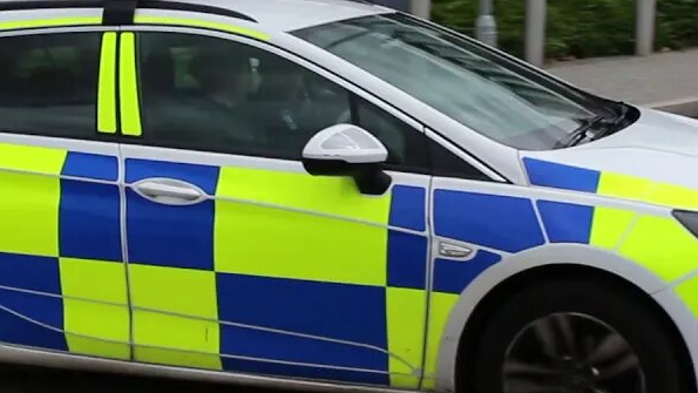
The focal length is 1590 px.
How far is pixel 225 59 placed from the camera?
18.6 ft

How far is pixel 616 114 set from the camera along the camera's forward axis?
6.25m

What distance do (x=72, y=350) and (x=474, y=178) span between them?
1.68 metres

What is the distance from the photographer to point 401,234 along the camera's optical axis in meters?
5.21

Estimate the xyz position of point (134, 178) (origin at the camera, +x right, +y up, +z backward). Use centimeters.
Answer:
(-76, 6, -558)

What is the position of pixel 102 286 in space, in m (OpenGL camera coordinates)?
(-0.88, -0.32, -5.68)

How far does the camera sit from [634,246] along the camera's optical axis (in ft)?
16.4

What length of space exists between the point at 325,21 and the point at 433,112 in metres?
0.75

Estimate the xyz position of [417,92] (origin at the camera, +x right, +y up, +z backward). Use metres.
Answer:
(0.24, 0.37, -5.56)

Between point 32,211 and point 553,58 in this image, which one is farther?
point 553,58

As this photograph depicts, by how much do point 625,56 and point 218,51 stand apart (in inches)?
430

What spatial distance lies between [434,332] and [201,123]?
3.73 ft

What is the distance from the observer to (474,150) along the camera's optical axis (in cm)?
526

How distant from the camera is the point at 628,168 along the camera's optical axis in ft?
17.4

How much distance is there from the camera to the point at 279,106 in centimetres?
556

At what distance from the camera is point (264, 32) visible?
5.65 meters

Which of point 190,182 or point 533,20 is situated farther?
point 533,20

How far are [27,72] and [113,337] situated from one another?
1066 mm

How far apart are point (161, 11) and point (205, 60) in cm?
31

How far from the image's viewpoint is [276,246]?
5369 millimetres

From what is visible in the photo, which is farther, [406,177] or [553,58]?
[553,58]
